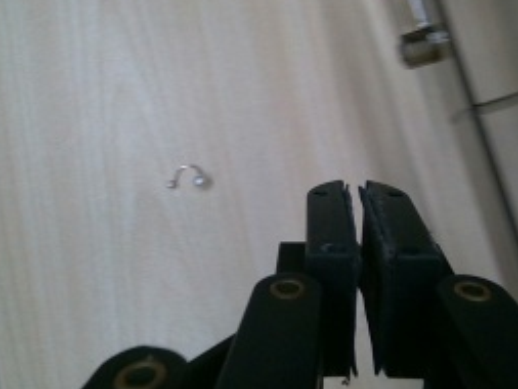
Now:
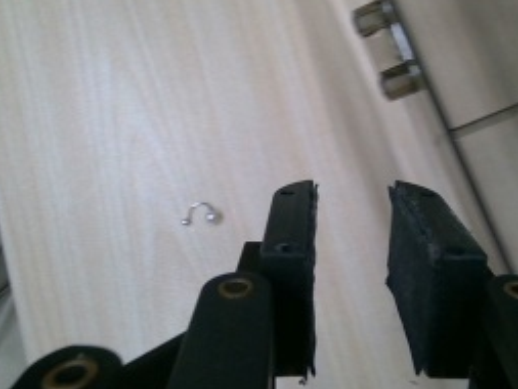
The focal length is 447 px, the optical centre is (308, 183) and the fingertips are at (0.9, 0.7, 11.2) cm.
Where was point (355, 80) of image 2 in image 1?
[367, 45]
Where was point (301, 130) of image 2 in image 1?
[305, 94]
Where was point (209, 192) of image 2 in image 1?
[200, 154]
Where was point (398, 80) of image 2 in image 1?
[419, 46]
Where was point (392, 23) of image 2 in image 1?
out of view
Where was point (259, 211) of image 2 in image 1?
[253, 180]
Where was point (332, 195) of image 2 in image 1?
[333, 169]
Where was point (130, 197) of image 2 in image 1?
[111, 152]
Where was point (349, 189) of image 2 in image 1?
[351, 163]
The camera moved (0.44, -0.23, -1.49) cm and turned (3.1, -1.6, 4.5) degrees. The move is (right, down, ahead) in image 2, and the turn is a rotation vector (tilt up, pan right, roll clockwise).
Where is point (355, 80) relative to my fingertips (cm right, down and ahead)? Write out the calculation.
Match in image 1: (367, 45)
Lens distortion: small
Without the rotation = (367, 45) rotated by (-3.1, 1.6, -4.5) degrees = (369, 66)
Parallax in x = 369 − 355 = 14 px
Pixels from centre = 369 − 308 = 61 px
Depth = (focal length × move right − pixels from centre × move ahead) / parallax = (447 × 0.44 − 61 × (-1.49)) / 14 = (196.68 − (-90.89)) / 14 = 287.57 / 14 = 20.5 cm
Right of the camera = (x − centre x) × depth / focal length = (355 − 308) × 20.5 / 447 = 2.2 cm
Down from the camera = (y − centre y) × depth / focal length = (80 − 183) × 20.5 / 447 = -4.7 cm
Offset = (right, down, depth) − fingertips = (2.2, -4.7, 20.5) − (0.9, 0.7, 11.2) = (1.3, -5.4, 9.3) cm
If I closed now, would that point be between the fingertips? no
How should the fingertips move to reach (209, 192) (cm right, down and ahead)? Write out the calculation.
Match in image 1: (200, 154)
Lens distortion: small
Without the rotation = (200, 154) rotated by (-3.1, 1.6, -4.5) degrees = (212, 186)
Parallax in y = 186 − 192 = -6 px, too small to triangulate
Estimated depth ≈ 19.2 cm
Right of the camera = (x − centre x) × depth / focal length = (209 − 308) × 19.2 / 447 = -4.3 cm
Down from the camera = (y − centre y) × depth / focal length = (192 − 183) × 19.2 / 447 = 0.4 cm
Offset = (right, down, depth) − fingertips = (-4.3, 0.4, 19.2) − (0.9, 0.7, 11.2) = (-5.2, -0.3, 8.0) cm
If I closed now, would that point be between the fingertips? no
